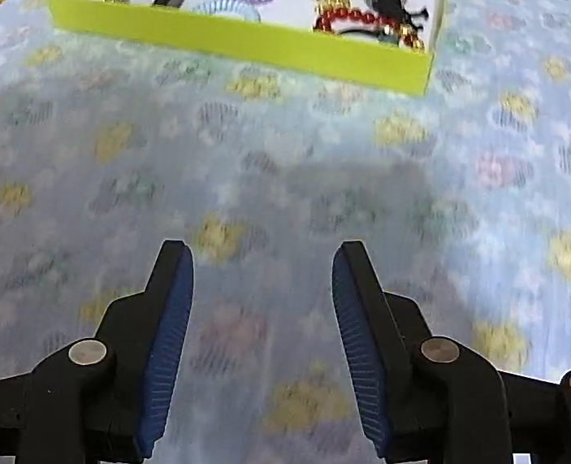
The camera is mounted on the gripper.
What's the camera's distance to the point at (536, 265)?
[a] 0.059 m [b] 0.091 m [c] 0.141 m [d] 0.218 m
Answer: d
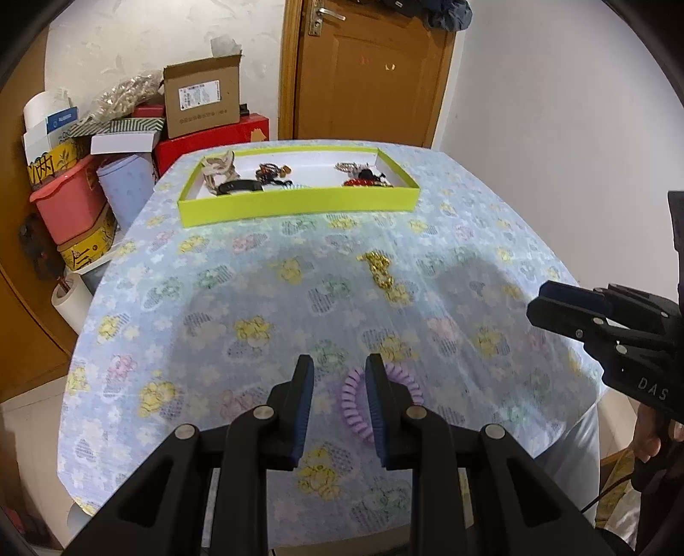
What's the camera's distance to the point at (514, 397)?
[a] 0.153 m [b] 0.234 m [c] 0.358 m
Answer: a
